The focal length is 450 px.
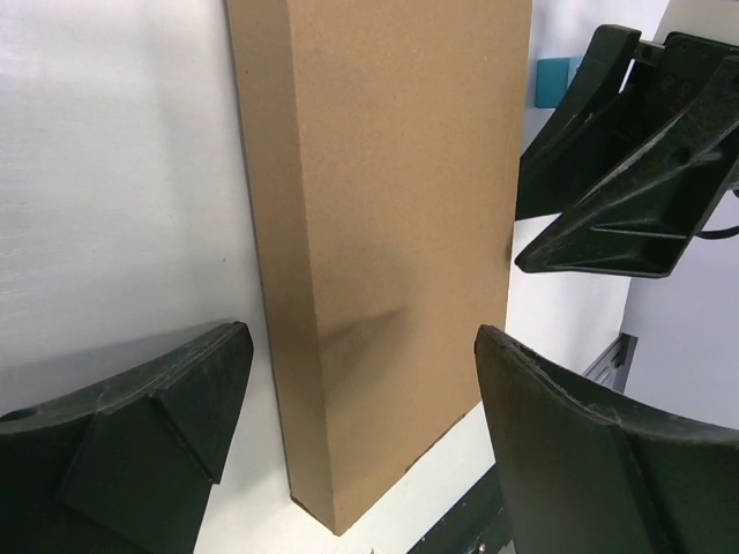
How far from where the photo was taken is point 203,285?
140 mm

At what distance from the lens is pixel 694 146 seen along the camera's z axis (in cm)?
18.7

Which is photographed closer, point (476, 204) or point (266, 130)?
point (266, 130)

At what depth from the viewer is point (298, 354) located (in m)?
0.148

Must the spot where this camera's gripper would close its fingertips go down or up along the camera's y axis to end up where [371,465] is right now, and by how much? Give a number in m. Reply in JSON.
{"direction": "down", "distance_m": 0.057}

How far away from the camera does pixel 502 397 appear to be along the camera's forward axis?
0.120m

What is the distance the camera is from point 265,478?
0.180m

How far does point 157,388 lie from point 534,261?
0.579 ft

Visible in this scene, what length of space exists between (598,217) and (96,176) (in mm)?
200

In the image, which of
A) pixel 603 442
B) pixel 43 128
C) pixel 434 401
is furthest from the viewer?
pixel 434 401

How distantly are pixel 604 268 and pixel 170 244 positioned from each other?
0.650ft

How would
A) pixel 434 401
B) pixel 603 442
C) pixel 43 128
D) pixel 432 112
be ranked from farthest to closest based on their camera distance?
pixel 434 401 > pixel 432 112 > pixel 43 128 > pixel 603 442

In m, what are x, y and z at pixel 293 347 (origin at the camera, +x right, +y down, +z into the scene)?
(-0.026, 0.022, 0.148)

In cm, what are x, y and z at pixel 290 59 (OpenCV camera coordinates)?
(-2.0, -5.3, 10.8)

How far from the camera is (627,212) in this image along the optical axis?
214 millimetres

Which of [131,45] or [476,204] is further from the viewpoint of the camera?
[476,204]

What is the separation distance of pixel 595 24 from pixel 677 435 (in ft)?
1.221

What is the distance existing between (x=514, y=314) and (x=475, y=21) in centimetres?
23.0

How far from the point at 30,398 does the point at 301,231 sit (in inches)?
3.13

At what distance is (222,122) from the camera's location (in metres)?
0.133

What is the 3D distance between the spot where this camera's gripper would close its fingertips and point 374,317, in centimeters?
0.9

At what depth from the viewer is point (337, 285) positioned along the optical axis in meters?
0.139

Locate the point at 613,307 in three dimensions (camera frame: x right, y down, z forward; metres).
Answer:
(0.332, 0.036, 0.623)

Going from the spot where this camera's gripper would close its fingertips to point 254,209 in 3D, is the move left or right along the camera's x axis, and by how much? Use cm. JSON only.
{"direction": "left", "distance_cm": 3.2}

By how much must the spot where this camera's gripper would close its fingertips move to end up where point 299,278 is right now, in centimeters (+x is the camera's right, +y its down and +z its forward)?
(-1.8, -1.7, -1.6)

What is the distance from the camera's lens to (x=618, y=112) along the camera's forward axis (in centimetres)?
24.0

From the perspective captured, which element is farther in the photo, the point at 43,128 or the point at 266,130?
the point at 266,130
